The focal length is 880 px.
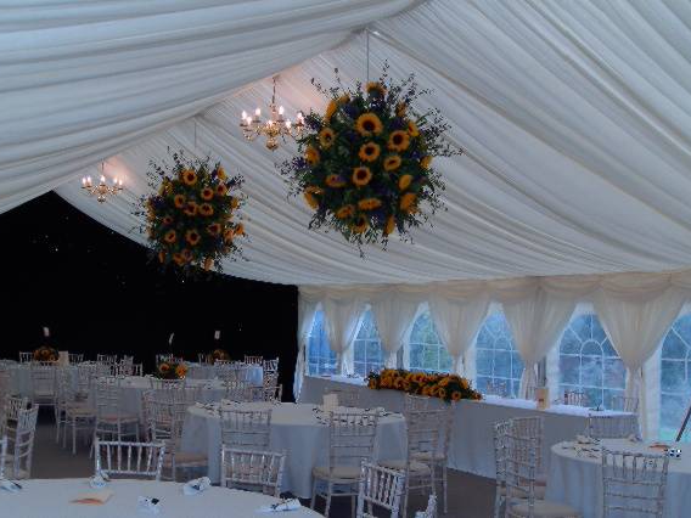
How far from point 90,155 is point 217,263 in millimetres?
2598

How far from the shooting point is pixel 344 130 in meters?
5.26

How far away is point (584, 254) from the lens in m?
9.12

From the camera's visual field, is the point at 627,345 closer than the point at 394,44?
No

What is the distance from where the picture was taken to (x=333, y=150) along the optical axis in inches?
205

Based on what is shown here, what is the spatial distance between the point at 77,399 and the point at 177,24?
448 inches

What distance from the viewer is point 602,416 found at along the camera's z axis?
29.0 ft

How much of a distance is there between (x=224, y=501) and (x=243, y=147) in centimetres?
578

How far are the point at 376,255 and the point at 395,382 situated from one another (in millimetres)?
1711

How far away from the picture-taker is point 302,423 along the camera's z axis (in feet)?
25.4

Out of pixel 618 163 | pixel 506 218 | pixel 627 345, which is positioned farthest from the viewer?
pixel 627 345

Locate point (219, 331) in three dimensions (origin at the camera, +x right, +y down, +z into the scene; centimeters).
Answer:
(-242, 139, 1690)

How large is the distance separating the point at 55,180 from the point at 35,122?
265cm

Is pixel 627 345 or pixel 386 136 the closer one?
pixel 386 136

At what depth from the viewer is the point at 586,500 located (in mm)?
6193

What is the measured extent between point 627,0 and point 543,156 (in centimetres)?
252

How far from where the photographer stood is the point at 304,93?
817 centimetres

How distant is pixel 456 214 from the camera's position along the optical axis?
8.79 metres

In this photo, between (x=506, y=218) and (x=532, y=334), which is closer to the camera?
(x=506, y=218)

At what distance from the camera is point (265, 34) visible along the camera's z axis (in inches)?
180

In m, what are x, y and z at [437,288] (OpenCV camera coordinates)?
(1.37, 0.45, 13.22)

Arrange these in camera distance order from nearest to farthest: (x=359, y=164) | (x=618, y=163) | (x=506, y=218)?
1. (x=359, y=164)
2. (x=618, y=163)
3. (x=506, y=218)

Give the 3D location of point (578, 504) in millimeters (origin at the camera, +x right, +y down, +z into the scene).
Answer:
(1642, 1729, 6251)
